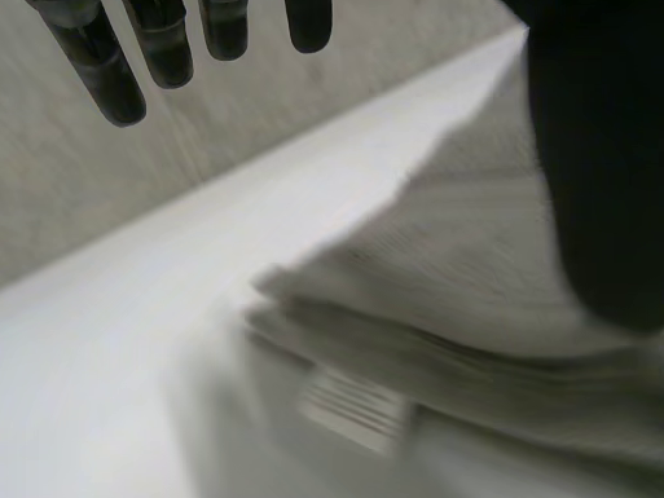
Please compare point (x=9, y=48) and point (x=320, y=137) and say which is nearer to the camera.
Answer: point (x=9, y=48)
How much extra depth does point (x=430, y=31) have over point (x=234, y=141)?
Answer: 10.1cm
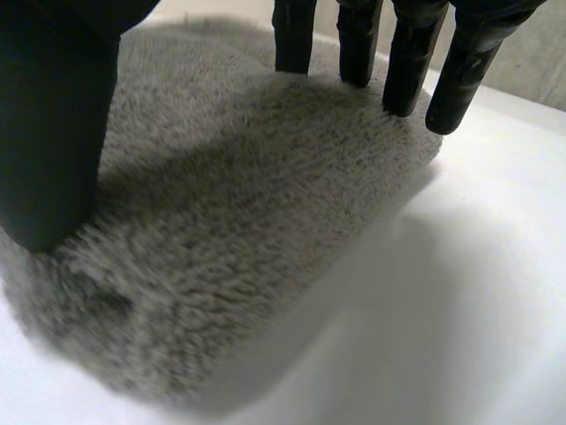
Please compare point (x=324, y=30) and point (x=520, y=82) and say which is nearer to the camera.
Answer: point (x=520, y=82)
